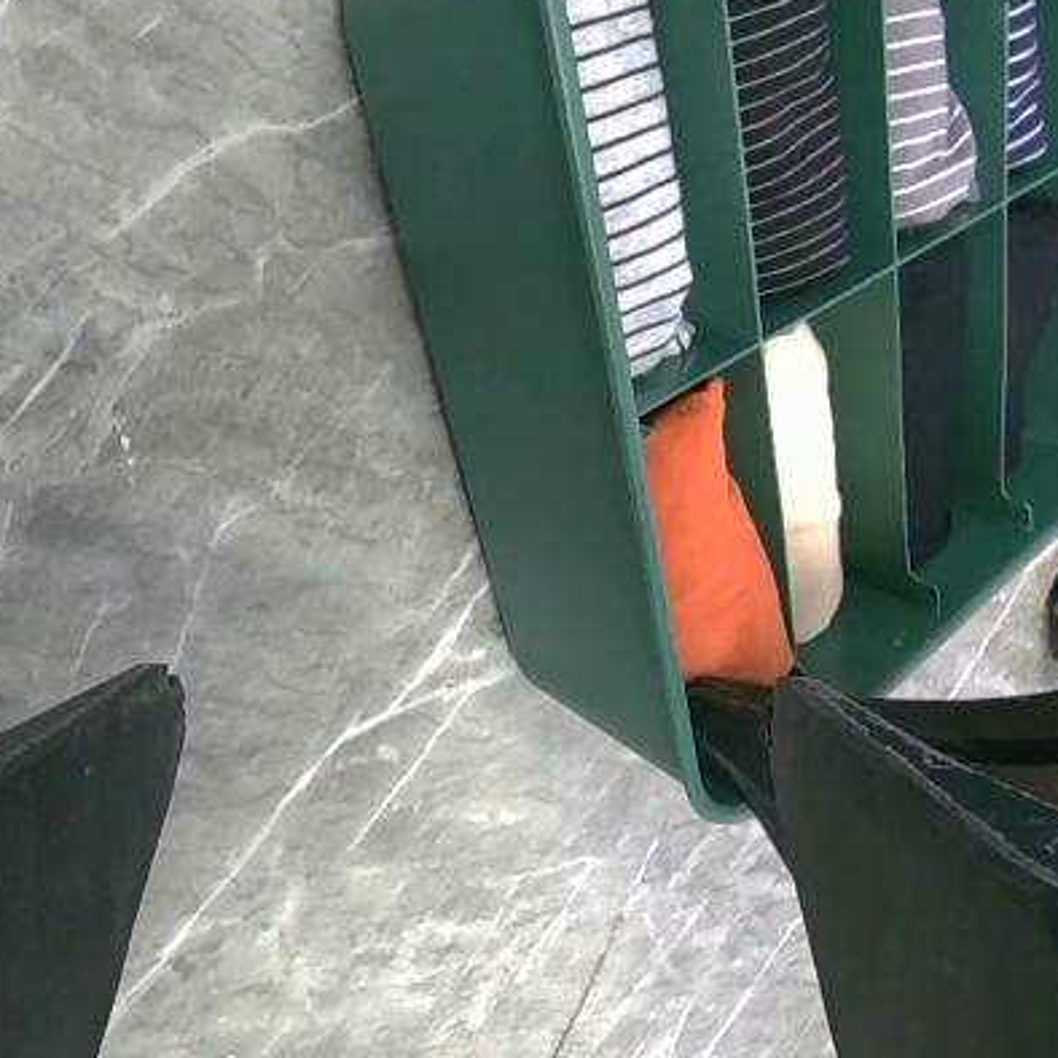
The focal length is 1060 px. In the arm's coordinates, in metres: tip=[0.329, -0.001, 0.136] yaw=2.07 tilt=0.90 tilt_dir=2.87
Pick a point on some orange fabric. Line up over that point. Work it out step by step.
Orange fabric: at (723, 592)
Going straight down, the gripper lands at: (133, 527)
Error right in the picture ~ 0.120 m
Error up in the picture ~ -0.021 m
Picture right, in the arm's axes = (cos(yaw), sin(yaw)) = (cos(2.07), sin(2.07)) = (-0.479, 0.878)
Picture up, in the arm's axes = (-sin(yaw), cos(yaw)) = (-0.878, -0.479)
Move = error right * picture right + error up * picture up = 0.120 * (-0.479, 0.878) + (-0.021) * (-0.878, -0.479) = (-0.039, 0.115) m
Target = tip + move = (0.329, -0.001) + (-0.039, 0.115) = (0.290, 0.114) m
Distance to move = sqrt((-0.039)**2 + 0.115**2) = 0.121 m
Lined up before the move (within 0.02 m)? 0.121 >= 0.02, so no
